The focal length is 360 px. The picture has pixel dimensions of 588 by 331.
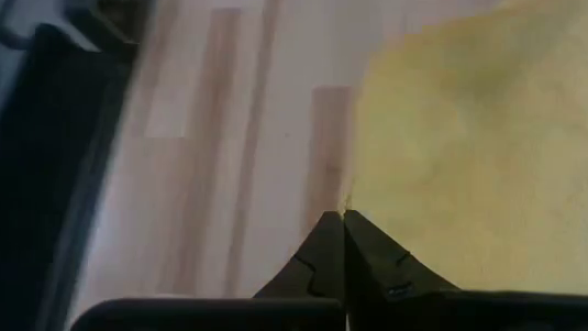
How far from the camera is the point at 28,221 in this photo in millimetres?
250

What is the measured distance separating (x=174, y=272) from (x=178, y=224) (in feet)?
0.094

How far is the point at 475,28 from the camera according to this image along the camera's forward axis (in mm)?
228

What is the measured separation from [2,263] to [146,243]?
10.7 centimetres

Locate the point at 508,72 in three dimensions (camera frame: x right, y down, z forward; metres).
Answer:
(0.131, -0.057, 0.214)

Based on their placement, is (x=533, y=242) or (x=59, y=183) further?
(x=59, y=183)

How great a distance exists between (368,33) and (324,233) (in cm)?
19.8

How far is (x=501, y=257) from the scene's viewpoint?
18.3cm

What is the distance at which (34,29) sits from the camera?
318 mm

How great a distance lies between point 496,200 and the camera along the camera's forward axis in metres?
0.193

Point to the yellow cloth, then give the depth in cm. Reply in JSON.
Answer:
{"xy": [497, 151], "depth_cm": 20.1}

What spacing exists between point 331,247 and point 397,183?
5.40 inches

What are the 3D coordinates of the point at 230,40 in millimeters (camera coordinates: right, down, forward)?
(-48, -94, 269)

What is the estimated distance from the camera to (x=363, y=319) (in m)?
0.076

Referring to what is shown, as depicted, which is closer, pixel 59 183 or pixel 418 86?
pixel 418 86

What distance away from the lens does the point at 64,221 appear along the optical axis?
0.801 ft

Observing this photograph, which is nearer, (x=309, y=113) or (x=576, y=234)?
(x=576, y=234)

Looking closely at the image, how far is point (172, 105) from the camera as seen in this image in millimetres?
259
